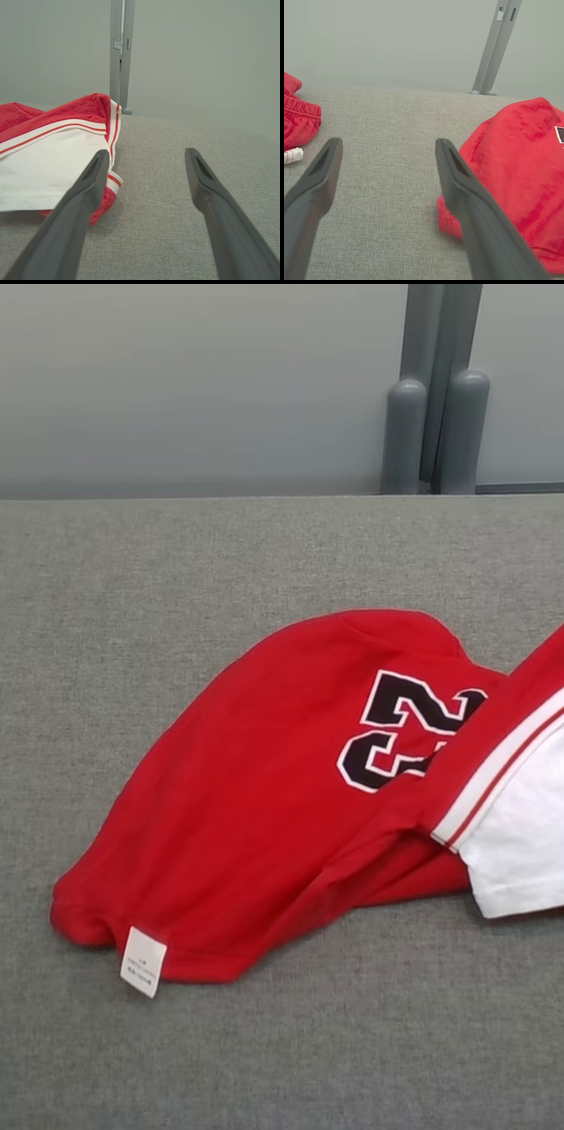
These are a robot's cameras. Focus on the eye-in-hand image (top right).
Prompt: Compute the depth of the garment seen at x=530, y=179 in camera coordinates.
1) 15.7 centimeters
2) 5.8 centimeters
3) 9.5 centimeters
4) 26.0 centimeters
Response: 4

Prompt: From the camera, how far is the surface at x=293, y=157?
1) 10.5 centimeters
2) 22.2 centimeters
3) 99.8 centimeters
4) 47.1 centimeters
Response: 2

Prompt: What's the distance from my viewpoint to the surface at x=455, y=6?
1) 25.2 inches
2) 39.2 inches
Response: 1

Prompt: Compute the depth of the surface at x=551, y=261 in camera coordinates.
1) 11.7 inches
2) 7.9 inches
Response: 2

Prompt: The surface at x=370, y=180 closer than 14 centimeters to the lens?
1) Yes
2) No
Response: 2

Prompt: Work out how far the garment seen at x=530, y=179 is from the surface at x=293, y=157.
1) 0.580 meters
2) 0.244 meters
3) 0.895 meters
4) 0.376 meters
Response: 2

